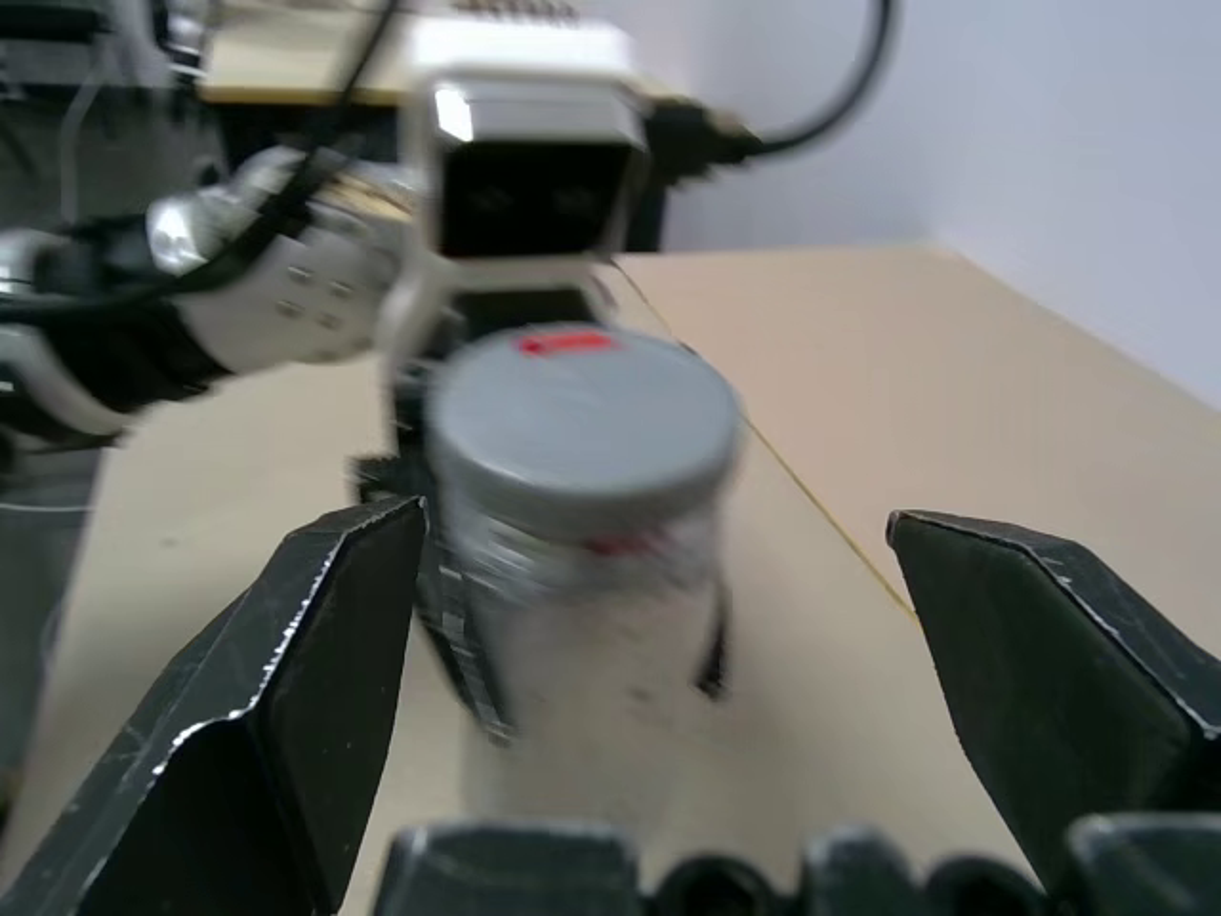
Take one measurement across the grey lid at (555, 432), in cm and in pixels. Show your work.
Actual span ≈ 4.7 cm
Endpoints: (430, 432), (737, 432)
Span in the image = 737 - 430 = 307 px
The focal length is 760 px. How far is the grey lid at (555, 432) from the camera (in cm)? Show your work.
Depth = focal length × actual span / span in the image = 760 × 4.7 / 307 = 11.6 cm
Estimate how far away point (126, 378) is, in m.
0.248
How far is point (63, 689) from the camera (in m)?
0.308
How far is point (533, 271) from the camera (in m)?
0.180
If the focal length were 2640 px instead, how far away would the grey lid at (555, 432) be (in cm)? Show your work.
Depth = focal length × actual span / span in the image = 2640 × 4.7 / 307 = 40.4 cm
